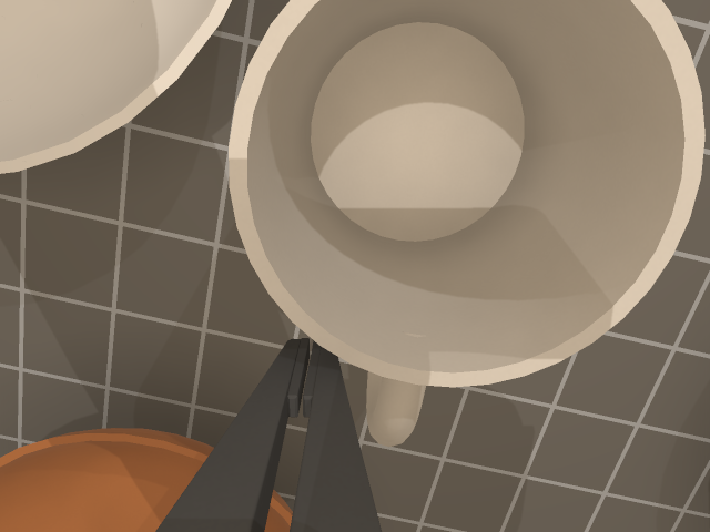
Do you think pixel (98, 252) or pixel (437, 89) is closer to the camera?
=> pixel (437, 89)
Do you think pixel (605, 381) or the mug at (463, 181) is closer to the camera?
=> mug at (463, 181)
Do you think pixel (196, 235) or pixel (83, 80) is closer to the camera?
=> pixel (83, 80)
